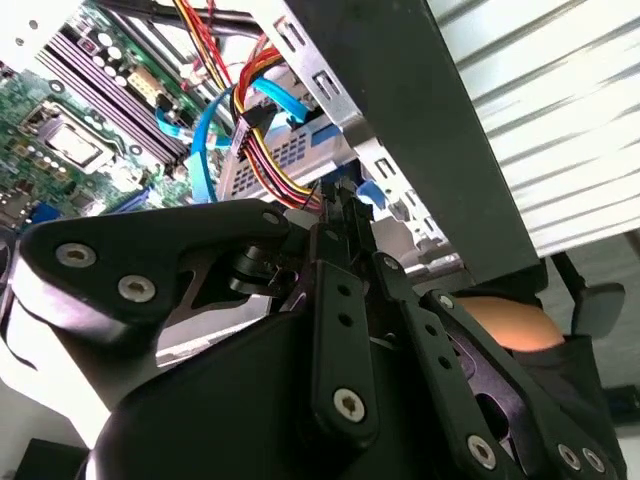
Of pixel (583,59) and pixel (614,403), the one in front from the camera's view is pixel (583,59).
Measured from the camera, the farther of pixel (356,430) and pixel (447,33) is pixel (447,33).
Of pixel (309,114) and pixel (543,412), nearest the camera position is pixel (543,412).
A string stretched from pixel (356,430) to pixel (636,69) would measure 38.5 cm.
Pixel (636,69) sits 30.9 cm from the camera.
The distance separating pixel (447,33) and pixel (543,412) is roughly 28.3 cm.
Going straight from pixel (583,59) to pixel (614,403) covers 242.1 cm.
